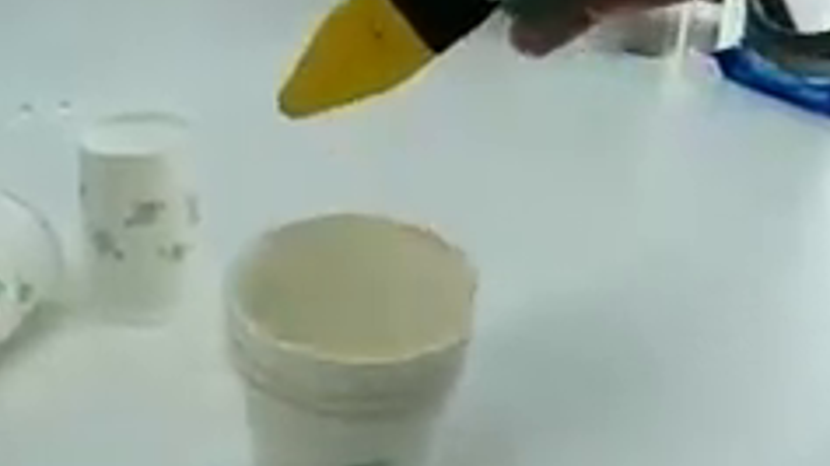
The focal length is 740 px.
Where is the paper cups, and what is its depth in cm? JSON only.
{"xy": [348, 369], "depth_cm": 19.1}
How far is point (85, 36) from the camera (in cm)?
76.9
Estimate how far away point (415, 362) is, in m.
0.193
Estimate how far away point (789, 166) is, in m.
0.547
